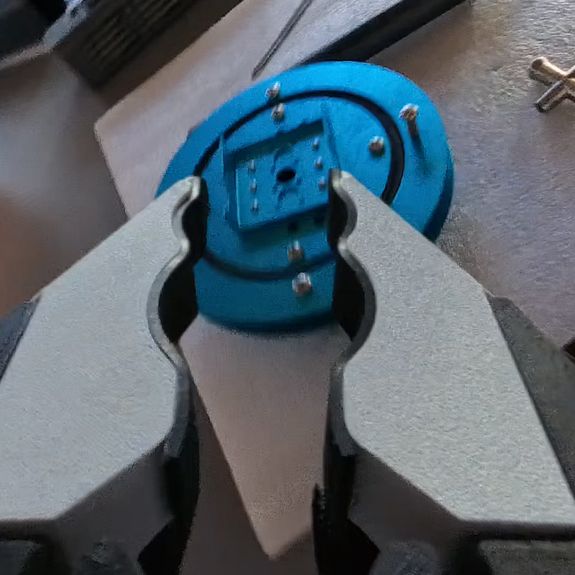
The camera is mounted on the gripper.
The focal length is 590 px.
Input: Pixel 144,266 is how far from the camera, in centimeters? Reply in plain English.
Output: Seen from the camera, pixel 144,266 lies at a depth of 10.1 cm.
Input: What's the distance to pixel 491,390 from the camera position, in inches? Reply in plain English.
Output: The distance from the camera to pixel 491,390 is 3.2 in.
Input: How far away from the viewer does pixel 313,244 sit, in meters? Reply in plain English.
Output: Relative to the camera, pixel 313,244 sits at a depth of 0.205 m.
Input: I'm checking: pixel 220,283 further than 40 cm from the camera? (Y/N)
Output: N
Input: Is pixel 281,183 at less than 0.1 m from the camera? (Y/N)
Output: N
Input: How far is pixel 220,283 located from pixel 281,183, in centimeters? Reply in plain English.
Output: Going straight from pixel 220,283 to pixel 281,183 covers 4.5 cm.
